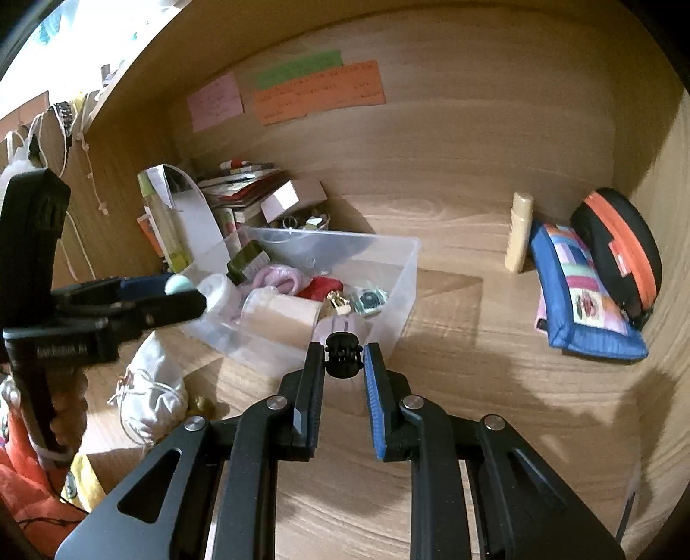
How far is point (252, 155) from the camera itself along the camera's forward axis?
40.6 cm

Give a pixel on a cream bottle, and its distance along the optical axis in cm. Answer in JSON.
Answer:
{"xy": [520, 232], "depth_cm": 25.4}

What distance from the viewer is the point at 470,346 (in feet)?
0.741

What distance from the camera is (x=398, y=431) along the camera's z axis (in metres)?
0.070

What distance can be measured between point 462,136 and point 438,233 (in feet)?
0.473

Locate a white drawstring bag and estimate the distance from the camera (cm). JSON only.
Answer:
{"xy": [151, 396], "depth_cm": 18.3}

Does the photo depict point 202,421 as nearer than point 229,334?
Yes

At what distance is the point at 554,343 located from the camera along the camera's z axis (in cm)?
16.4

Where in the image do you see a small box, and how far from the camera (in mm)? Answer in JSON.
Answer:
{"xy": [293, 198], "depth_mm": 343}

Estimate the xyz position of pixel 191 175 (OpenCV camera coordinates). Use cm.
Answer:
(-31.7, -24.0, 46.6)

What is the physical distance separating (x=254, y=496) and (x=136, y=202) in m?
0.571

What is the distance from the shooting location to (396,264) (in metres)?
0.281

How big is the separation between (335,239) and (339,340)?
0.628 feet

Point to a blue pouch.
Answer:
(581, 292)

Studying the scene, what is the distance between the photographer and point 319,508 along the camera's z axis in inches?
5.44

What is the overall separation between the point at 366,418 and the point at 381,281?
162 millimetres

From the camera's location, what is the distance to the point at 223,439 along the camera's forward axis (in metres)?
0.065

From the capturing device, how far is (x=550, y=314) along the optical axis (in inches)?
6.89

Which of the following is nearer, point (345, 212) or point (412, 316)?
point (412, 316)

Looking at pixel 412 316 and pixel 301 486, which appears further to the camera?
pixel 412 316

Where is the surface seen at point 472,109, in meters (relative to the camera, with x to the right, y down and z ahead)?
(0.157, -0.213, 0.238)
